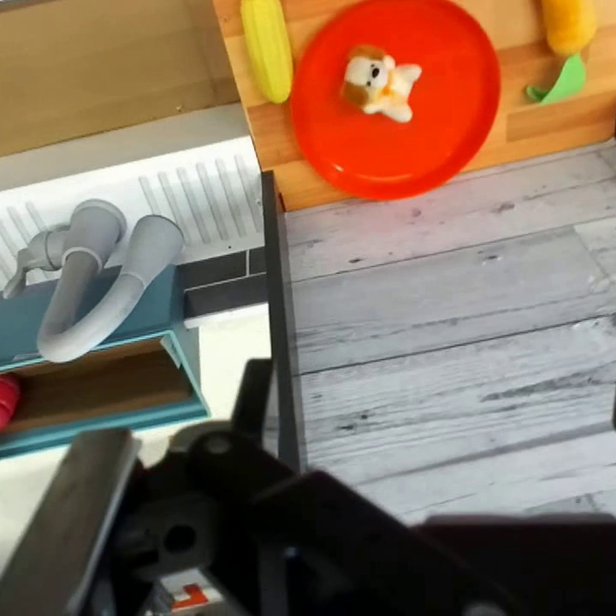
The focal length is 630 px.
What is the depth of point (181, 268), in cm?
61.9
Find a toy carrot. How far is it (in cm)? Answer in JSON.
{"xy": [568, 26], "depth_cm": 50.2}
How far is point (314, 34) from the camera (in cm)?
51.1
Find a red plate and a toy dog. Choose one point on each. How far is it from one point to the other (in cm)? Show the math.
Red plate: pixel (459, 121), depth ≈ 56.3 cm
Toy dog: pixel (382, 82), depth ≈ 50.6 cm
Difference across the image ≈ 7.3 cm
Depth difference = 56.3 - 50.6 = 5.7 cm
Straight-line distance = √(difference across the image² + depth difference²) = √(7.3² + 5.7²) = 9.3 cm
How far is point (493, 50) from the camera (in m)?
0.523
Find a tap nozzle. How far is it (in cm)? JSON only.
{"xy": [104, 311], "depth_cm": 41.8}
